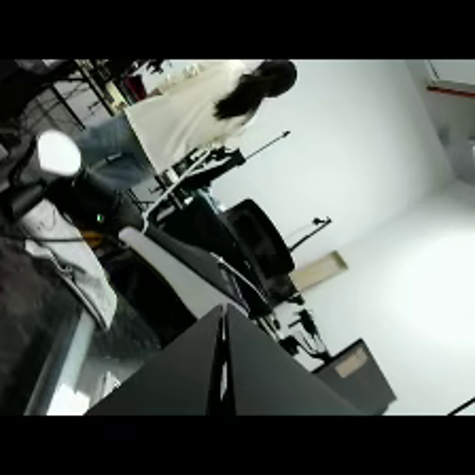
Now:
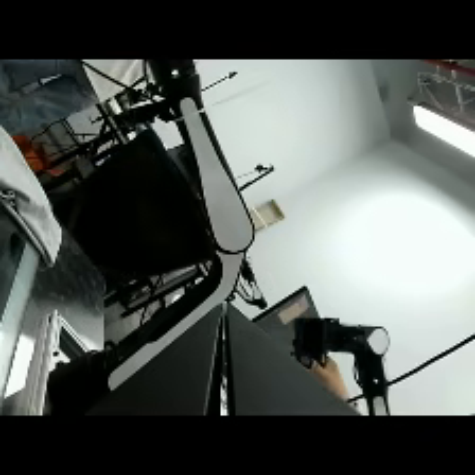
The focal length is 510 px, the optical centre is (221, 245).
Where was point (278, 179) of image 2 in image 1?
[338, 230]
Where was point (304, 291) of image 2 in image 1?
[360, 343]
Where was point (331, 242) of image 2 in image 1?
[398, 291]
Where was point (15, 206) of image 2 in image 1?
[73, 279]
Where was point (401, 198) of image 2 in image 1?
[469, 241]
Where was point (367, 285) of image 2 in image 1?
[440, 334]
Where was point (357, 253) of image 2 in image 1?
[426, 301]
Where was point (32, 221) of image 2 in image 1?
[89, 291]
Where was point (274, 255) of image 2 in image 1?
[339, 307]
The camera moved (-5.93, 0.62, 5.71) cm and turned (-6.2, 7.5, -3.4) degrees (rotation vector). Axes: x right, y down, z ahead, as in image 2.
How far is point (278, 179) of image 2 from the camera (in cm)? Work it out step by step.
Match in image 1: (338, 230)
Lens distortion: small
Without the rotation = (338, 230) rotated by (6.2, -7.5, 3.4) degrees = (272, 180)
Parallax in x = 272 - 278 = -6 px, too small to triangulate
Depth ≈ 597.5 cm
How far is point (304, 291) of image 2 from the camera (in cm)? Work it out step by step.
Match in image 1: (360, 343)
Lens distortion: small
Without the rotation = (360, 343) rotated by (6.2, -7.5, 3.4) degrees = (285, 291)
Parallax in x = 285 - 304 = -19 px
Pixels from centre = 285 - 221 = 64 px
Depth = (focal length · move right - pixels from centre · move ahead) / parallax = (510 · (-5.93) - 64 · 5.71) / (-19) = (-3024.3 - 365.44) / (-19) = -3389.74 / (-19) = 178.4 cm
